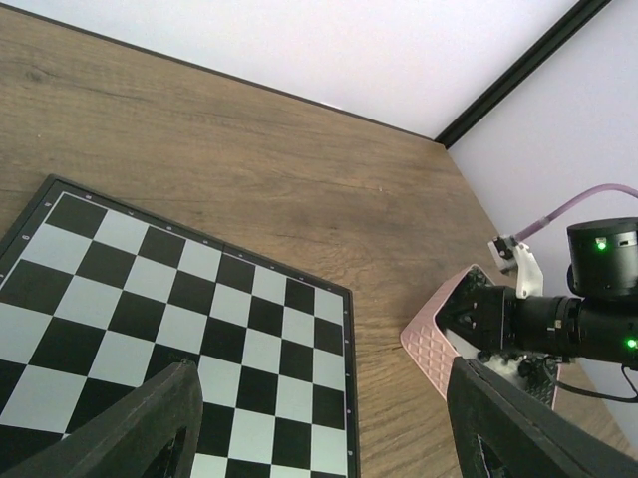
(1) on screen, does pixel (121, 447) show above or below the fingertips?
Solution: below
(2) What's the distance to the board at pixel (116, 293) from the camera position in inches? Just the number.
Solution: 10.6
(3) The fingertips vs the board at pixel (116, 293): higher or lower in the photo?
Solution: lower
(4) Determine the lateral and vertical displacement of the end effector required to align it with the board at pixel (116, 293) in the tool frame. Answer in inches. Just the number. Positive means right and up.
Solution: -5.7, -2.9
